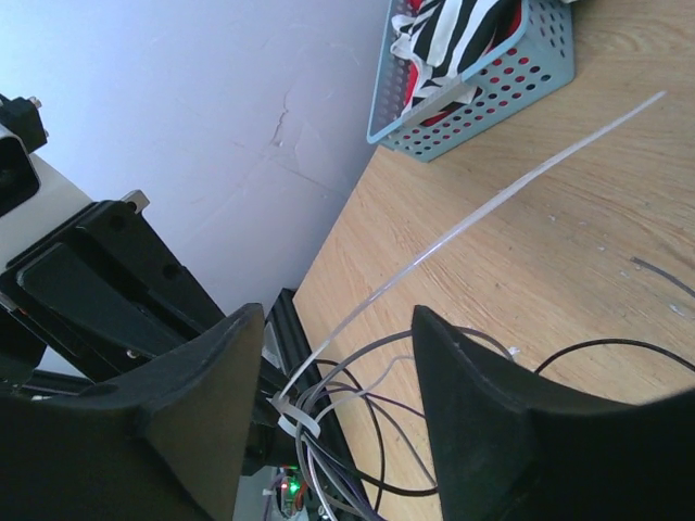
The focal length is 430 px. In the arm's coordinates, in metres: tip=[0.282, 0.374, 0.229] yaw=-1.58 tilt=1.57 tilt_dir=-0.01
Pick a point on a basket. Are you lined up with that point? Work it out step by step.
Basket: at (529, 65)
Going straight down, the gripper lands at: (661, 426)
Error right in the picture ~ 0.049 m, ignoring height (the point only appears left of the landing spot because of the viewpoint)
Error up in the picture ~ 0.275 m
Picture right, in the arm's axes = (cos(yaw), sin(yaw)) = (cos(-1.58), sin(-1.58)) = (-0.009, -1.000)
Picture up, in the arm's axes = (-sin(yaw), cos(yaw)) = (1.000, -0.009)
Move = error right * picture right + error up * picture up = 0.049 * (-0.009, -1.000) + 0.275 * (1.000, -0.009) = (0.275, -0.051) m
Goal = tip + move = (0.282, 0.374) + (0.275, -0.051) = (0.557, 0.323) m
Distance to move = sqrt(0.275**2 + (-0.051)**2) = 0.280 m
Lined up (within 0.02 m)? 0.280 >= 0.02, so no
